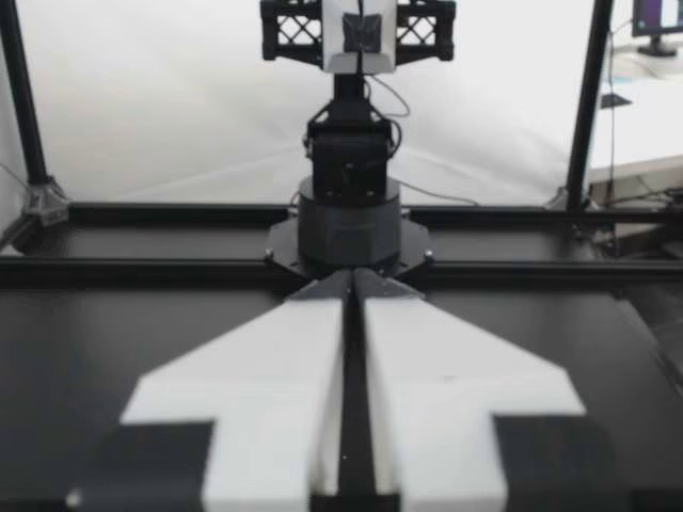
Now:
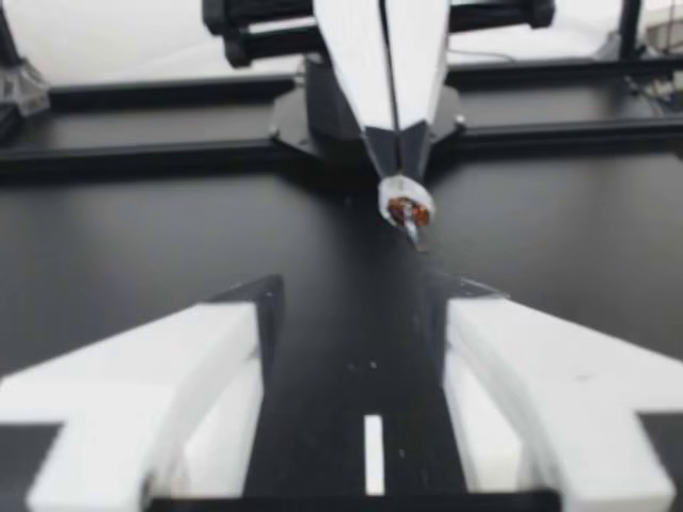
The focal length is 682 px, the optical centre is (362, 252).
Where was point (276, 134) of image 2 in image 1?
[270, 256]
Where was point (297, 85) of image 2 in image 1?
[291, 215]
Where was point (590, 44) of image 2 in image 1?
[543, 196]
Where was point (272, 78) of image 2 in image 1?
[269, 207]
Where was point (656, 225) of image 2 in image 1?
[591, 352]
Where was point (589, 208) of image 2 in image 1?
[535, 335]
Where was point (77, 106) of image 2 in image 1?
[92, 220]
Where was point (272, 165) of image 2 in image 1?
[265, 283]
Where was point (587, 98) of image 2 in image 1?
[539, 242]
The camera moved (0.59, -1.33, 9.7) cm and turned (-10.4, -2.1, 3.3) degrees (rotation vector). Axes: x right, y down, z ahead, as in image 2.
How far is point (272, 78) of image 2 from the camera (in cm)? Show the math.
Match in image 1: (269, 207)
Lens distortion: small
With the camera's turn undone = (269, 207) rotated by (10.4, 2.1, -3.3) degrees = (286, 85)
Parallax in x = 286 - 272 = 14 px
Pixels from centre = 286 - 362 = -76 px
Depth = (focal length * move right - pixels from centre * move ahead) / parallax = (682 * 0.59 - (-76) * 9.7) / 14 = (402.38 - (-737.2)) / 14 = 1139.58 / 14 = 81.4 cm
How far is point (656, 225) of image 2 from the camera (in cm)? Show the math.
Match in image 1: (591, 352)
Lens distortion: small
With the camera's turn undone = (591, 352) rotated by (10.4, 2.1, -3.3) degrees = (619, 214)
Parallax in x = 619 - 656 = -37 px
Pixels from centre = 619 - 362 = 257 px
Depth = (focal length * move right - pixels from centre * move ahead) / parallax = (682 * 0.59 - 257 * 9.7) / (-37) = (402.38 - 2492.9) / (-37) = -2090.52 / (-37) = 56.5 cm
